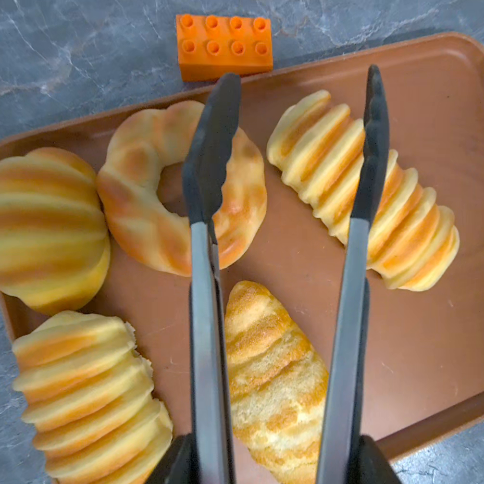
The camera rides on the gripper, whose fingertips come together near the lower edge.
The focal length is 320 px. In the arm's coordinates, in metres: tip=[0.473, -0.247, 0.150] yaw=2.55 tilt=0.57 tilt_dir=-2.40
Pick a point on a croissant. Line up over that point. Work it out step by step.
Croissant: pixel (277, 369)
Where the gripper would land: (245, 381)
Error right in the image ~ 0.018 m
Error up in the image ~ 0.006 m
Image right, in the arm's axes = (cos(yaw), sin(yaw)) = (cos(2.55), sin(2.55)) = (-0.830, 0.558)
Image up, in the arm's axes = (-sin(yaw), cos(yaw)) = (-0.558, -0.830)
Move = error right * image right + error up * image up = 0.018 * (-0.830, 0.558) + 0.006 * (-0.558, -0.830) = (-0.018, 0.005) m
Target = tip + move = (0.473, -0.247) + (-0.018, 0.005) = (0.455, -0.242) m
Distance to move = sqrt((-0.018)**2 + 0.005**2) = 0.019 m
Lined up already (within 0.02 m)? 0.019 < 0.02, so yes
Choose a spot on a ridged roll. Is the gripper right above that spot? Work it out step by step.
Ridged roll: pixel (104, 428)
Where the gripper would land: (245, 381)
Error right in the image ~ -0.075 m
Error up in the image ~ -0.019 m
Image right, in the arm's axes = (cos(yaw), sin(yaw)) = (cos(2.55), sin(2.55)) = (-0.830, 0.558)
Image up, in the arm's axes = (-sin(yaw), cos(yaw)) = (-0.558, -0.830)
Move = error right * image right + error up * image up = -0.075 * (-0.830, 0.558) + (-0.019) * (-0.558, -0.830) = (0.073, -0.026) m
Target = tip + move = (0.473, -0.247) + (0.073, -0.026) = (0.546, -0.273) m
Distance to move = sqrt(0.073**2 + (-0.026)**2) = 0.077 m
Lined up (within 0.02 m)? 0.077 >= 0.02, so no
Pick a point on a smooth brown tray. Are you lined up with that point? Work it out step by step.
Smooth brown tray: pixel (469, 343)
Where the gripper would land: (245, 381)
Error right in the image ~ 0.177 m
Error up in the image ~ 0.012 m
Image right, in the arm's axes = (cos(yaw), sin(yaw)) = (cos(2.55), sin(2.55)) = (-0.830, 0.558)
Image up, in the arm's axes = (-sin(yaw), cos(yaw)) = (-0.558, -0.830)
Move = error right * image right + error up * image up = 0.177 * (-0.830, 0.558) + 0.012 * (-0.558, -0.830) = (-0.154, 0.089) m
Target = tip + move = (0.473, -0.247) + (-0.154, 0.089) = (0.319, -0.158) m
Distance to move = sqrt((-0.154)**2 + 0.089**2) = 0.178 m
Lined up (within 0.02 m)? 0.178 >= 0.02, so no
